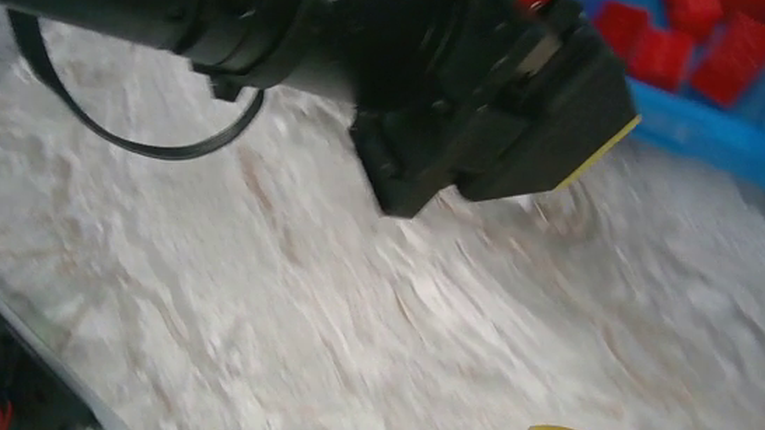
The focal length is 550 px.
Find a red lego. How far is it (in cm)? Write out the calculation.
Location: (747, 48)
Edge pixels: (713, 45), (757, 75)
Apparent span = √((757 − 713)² + (75 − 45)²) = 53 px
Physical span ≈ 3.3 cm
Distance = focal length × physical span / apparent span = 550 × 3.3 / 53 = 34.2 cm
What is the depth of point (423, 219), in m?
0.391
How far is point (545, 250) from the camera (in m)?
0.361
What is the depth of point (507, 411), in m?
0.332
